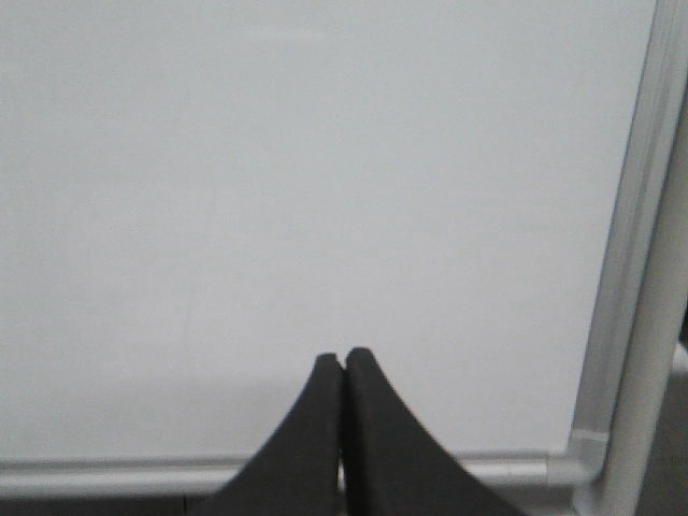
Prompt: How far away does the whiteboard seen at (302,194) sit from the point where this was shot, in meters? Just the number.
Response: 0.298

